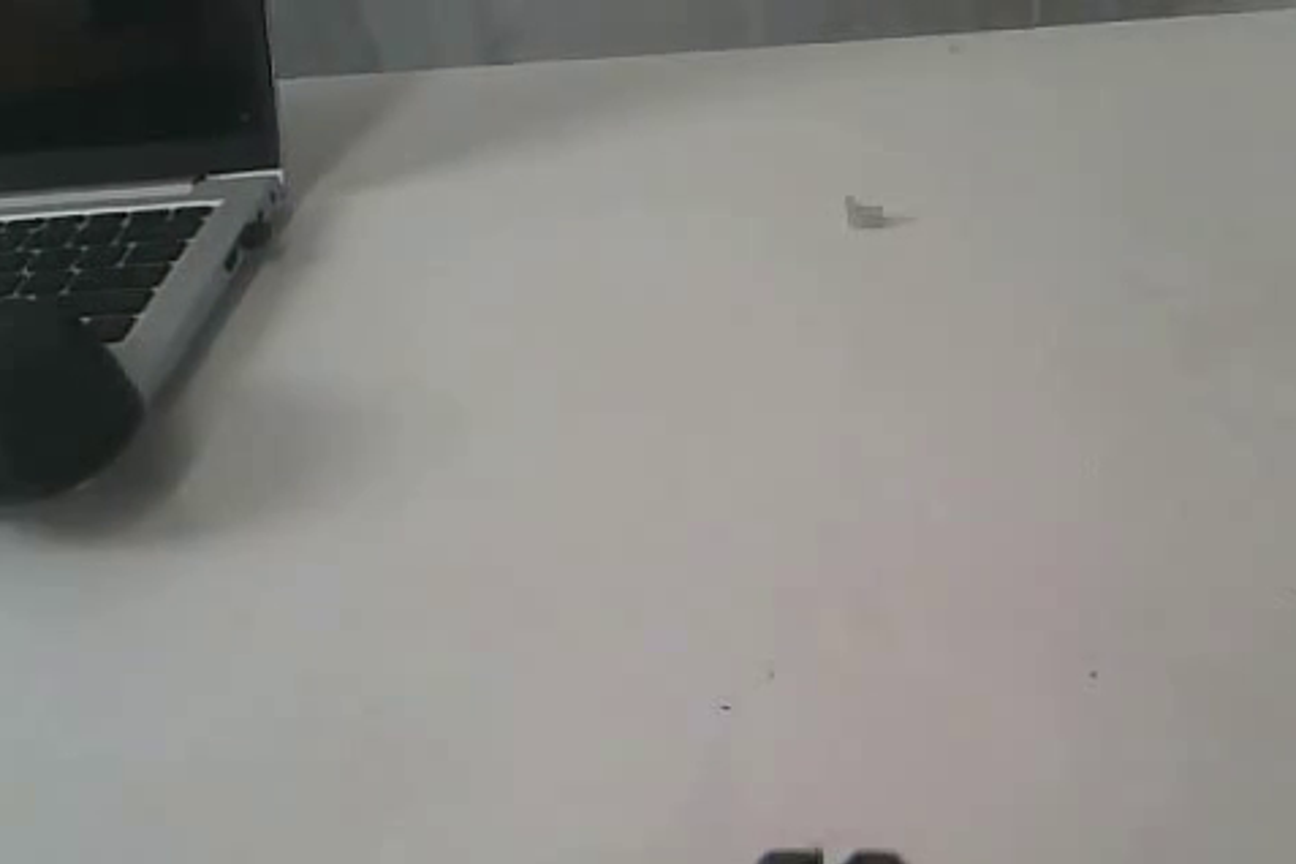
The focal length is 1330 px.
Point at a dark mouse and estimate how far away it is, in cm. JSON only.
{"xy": [31, 422], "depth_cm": 38.0}
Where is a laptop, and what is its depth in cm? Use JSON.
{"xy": [99, 229], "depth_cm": 51.1}
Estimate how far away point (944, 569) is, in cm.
36.1
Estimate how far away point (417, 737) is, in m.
0.328
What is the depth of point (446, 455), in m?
0.419
